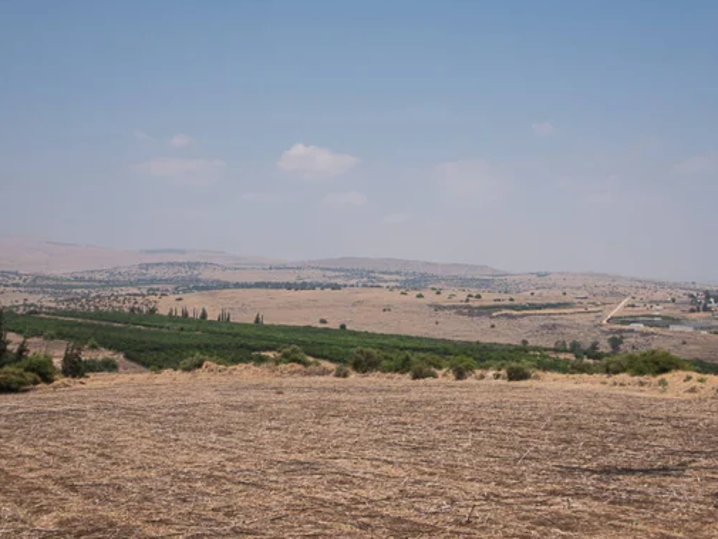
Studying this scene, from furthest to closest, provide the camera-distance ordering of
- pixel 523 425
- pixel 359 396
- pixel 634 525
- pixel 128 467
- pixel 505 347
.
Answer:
pixel 505 347, pixel 359 396, pixel 523 425, pixel 128 467, pixel 634 525

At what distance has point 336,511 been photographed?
11040 mm

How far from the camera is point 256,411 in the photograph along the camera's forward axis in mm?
22994

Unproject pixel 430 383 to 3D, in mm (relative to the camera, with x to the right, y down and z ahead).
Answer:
(3645, 5834, 32811)

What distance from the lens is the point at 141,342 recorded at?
7413 cm

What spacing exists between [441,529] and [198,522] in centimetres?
395

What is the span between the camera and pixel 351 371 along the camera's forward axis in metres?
39.4

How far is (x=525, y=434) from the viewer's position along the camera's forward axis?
17608 millimetres

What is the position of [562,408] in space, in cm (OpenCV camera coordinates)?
(703, 483, 2200)

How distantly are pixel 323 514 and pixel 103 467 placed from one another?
6.48 m

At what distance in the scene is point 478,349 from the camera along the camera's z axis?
7214 cm

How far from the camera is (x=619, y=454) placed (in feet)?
48.7

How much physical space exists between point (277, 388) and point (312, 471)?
16.6m

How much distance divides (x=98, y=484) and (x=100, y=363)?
46.4 m

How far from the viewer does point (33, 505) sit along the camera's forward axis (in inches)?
469

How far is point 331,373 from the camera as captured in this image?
38989mm

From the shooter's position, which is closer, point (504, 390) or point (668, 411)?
point (668, 411)

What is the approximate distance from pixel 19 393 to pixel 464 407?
22.2m

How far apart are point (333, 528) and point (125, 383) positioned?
27.6m

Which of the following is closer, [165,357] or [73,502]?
[73,502]

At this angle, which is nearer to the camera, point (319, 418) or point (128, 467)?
point (128, 467)

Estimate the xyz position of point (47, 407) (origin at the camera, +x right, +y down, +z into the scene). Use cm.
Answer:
(-1198, 533, 2529)

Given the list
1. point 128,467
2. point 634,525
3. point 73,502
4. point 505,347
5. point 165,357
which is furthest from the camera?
point 505,347
